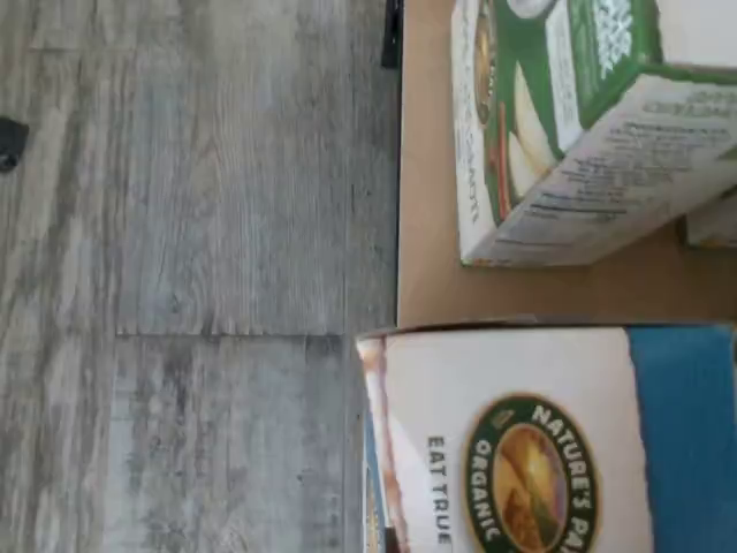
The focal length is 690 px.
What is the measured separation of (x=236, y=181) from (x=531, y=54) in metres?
0.255

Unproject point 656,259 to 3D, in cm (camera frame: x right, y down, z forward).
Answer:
(13.6, -1.4, 34.1)

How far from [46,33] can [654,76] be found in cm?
41.5

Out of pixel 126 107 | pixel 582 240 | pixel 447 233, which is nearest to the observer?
pixel 582 240

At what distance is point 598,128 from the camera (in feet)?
0.546

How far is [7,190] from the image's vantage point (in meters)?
0.420

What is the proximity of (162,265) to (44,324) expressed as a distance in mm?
75

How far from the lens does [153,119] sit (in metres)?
0.429

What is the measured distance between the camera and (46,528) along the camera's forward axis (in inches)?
15.14

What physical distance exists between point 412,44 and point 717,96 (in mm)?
232

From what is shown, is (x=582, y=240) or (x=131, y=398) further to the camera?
(x=131, y=398)

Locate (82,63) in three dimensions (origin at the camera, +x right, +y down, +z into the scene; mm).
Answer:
(-184, -140, 435)

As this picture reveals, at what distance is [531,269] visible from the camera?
13.26 inches

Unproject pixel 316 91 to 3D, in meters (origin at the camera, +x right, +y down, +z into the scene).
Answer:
(-0.039, -0.123, 0.435)

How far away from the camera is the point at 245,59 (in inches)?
17.25

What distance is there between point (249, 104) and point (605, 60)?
31.5 cm

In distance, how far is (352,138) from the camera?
0.431 meters

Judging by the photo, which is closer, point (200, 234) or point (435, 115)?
point (435, 115)

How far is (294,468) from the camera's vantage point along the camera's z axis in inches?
15.50

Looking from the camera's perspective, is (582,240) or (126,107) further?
(126,107)

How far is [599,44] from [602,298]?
198 mm

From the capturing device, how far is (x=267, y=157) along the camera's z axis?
0.427 metres

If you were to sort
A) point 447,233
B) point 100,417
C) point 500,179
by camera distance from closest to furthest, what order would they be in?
point 500,179, point 447,233, point 100,417
